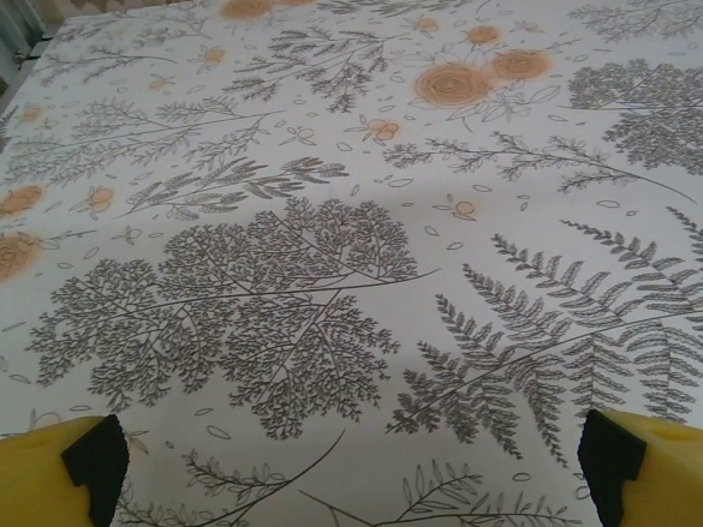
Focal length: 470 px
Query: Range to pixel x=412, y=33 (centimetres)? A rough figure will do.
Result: Close to 30 cm.
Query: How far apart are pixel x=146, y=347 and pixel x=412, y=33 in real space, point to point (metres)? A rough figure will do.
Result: approx 0.25 m
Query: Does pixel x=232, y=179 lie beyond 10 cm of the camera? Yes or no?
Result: yes
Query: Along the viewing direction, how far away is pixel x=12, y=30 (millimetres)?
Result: I'd say 389 mm.
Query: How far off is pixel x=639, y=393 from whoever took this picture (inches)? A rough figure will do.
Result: Maybe 6 in.
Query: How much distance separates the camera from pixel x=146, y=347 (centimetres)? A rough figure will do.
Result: Pixel x=146, y=347 sits about 18 cm away.
